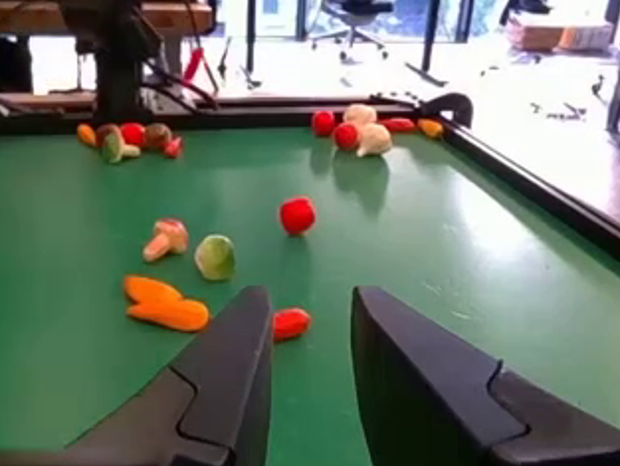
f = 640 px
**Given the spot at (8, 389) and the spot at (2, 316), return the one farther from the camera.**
Farther: the spot at (2, 316)

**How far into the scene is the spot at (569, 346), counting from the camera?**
Roughly 40.0 centimetres.

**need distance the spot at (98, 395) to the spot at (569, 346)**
Best guess: 27.6 centimetres.

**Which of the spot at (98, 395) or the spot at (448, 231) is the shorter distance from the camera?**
The spot at (98, 395) sits closer.

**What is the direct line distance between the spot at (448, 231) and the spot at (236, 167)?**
About 22.2 centimetres apart.

